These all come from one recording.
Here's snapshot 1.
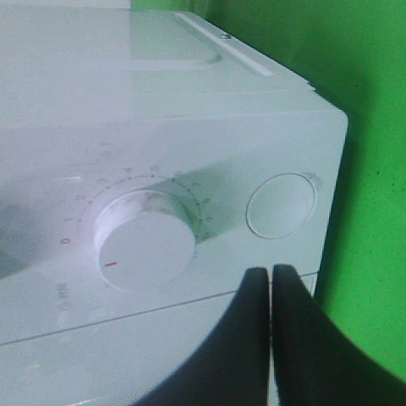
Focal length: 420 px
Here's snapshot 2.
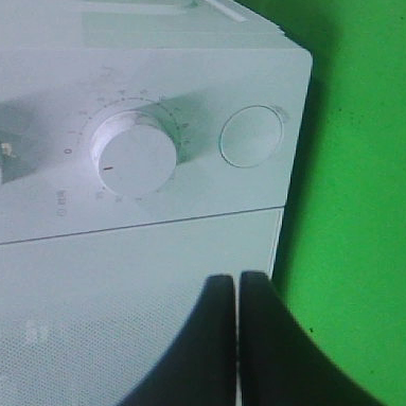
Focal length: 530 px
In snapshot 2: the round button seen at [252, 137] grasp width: 3 centimetres
